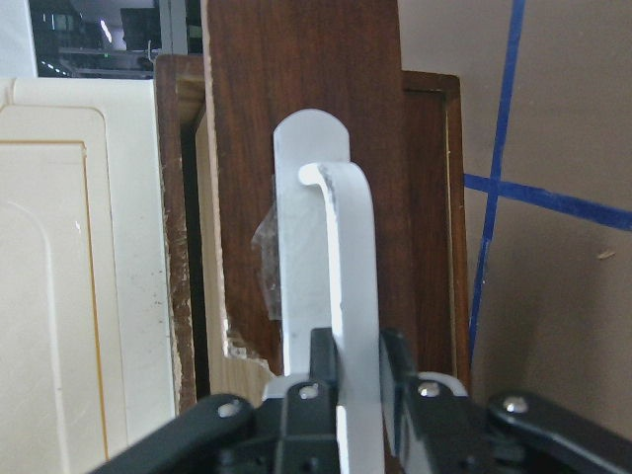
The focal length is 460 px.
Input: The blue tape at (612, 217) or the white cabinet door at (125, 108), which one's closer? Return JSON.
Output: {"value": "blue tape"}
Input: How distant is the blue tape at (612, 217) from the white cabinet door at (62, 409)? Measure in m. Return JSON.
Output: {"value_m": 0.31}
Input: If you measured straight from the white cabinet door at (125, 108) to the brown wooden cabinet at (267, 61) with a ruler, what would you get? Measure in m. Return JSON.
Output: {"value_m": 0.13}
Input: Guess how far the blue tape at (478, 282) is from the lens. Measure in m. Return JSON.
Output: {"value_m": 0.32}
